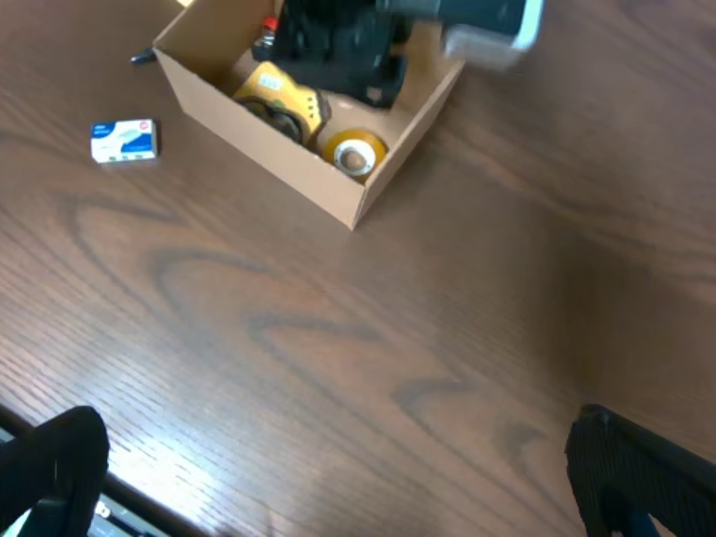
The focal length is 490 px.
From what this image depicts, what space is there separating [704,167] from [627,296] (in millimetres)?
161

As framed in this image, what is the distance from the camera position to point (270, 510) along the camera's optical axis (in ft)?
1.224

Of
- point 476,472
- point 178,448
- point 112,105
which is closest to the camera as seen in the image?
point 178,448

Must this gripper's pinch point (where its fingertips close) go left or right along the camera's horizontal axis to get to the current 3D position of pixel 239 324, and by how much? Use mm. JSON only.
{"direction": "left", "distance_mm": 94}

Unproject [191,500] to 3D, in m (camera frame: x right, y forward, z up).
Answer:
(-0.129, 0.368, -0.180)

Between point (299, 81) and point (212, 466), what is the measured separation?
29.3cm

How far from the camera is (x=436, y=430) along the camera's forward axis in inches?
15.84

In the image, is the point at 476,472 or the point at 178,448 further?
the point at 476,472

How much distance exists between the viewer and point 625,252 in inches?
18.04

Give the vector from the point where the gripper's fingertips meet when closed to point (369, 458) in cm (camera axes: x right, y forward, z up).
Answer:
(1.4, 29.6, -11.9)

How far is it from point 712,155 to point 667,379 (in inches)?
9.01

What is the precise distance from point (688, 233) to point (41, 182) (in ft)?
1.945

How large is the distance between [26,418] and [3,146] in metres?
0.236

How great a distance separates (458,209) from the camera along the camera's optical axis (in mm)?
448

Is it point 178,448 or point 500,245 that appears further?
point 500,245

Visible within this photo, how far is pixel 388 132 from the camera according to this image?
45.3 centimetres

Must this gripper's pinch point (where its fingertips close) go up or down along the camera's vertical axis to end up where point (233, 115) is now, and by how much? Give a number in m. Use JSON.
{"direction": "up", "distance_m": 0.153}

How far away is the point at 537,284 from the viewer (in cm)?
44.1

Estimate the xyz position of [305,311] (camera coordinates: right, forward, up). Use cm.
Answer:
(-4.5, 41.0, -3.6)

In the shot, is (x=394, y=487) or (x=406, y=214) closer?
(x=394, y=487)

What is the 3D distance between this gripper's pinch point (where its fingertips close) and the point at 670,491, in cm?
5.5

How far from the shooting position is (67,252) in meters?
0.395

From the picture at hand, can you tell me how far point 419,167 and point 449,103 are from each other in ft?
0.247

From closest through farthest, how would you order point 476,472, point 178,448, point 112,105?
point 178,448 < point 476,472 < point 112,105

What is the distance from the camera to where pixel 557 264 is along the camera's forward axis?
447mm

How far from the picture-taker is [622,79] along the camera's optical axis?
50.0cm

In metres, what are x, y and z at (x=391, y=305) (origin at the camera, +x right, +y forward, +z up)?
(0.028, 0.420, -0.031)
